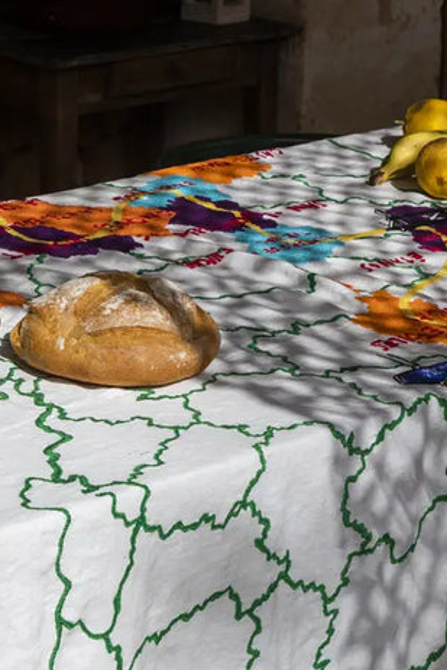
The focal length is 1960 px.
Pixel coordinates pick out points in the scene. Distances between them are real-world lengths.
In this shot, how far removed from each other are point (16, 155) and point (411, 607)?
313 cm

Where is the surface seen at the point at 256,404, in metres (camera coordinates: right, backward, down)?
(0.03, -1.92, 0.07)

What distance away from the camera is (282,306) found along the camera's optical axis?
2.26 m

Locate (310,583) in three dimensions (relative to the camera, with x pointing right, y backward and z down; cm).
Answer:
(8, -187, 24)

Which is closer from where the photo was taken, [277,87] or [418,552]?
[418,552]

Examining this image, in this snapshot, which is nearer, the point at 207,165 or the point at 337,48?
the point at 207,165

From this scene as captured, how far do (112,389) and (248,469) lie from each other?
0.22 meters

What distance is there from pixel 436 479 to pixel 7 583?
1.75 feet

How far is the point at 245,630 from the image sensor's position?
1.82 metres

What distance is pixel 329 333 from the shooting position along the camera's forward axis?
2.16 metres

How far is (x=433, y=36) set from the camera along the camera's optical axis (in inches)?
198

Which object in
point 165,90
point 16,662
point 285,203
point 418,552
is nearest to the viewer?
point 16,662

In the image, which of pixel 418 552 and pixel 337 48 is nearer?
pixel 418 552

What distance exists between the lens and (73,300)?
1.97m

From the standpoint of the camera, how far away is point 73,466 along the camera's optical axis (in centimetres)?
174

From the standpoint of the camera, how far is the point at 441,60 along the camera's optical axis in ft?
18.3

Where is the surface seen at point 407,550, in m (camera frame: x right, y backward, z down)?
(0.18, -1.95, 0.21)

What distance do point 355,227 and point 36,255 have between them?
43cm

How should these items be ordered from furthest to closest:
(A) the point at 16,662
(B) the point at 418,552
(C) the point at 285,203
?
(C) the point at 285,203 > (B) the point at 418,552 > (A) the point at 16,662

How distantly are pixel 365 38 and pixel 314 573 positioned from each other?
3.11 m

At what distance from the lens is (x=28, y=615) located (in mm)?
1625

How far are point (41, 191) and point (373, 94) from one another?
88 centimetres

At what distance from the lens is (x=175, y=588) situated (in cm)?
175
